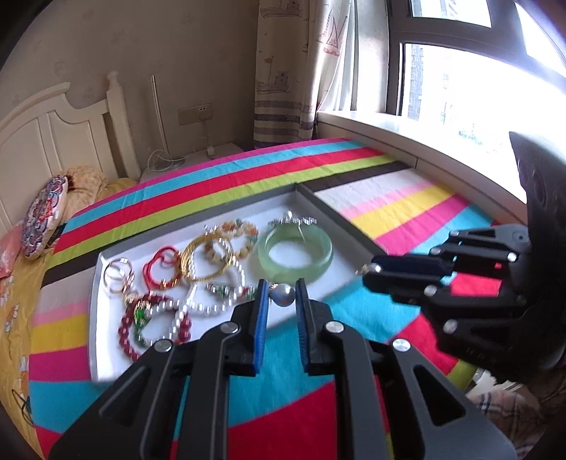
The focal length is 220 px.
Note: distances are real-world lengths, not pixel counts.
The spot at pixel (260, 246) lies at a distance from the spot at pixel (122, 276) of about 0.18 meters.
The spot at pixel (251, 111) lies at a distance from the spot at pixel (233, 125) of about 0.13 meters.
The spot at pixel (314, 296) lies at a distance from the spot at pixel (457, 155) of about 0.48 meters.
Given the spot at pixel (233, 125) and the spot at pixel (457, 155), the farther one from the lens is the spot at pixel (233, 125).
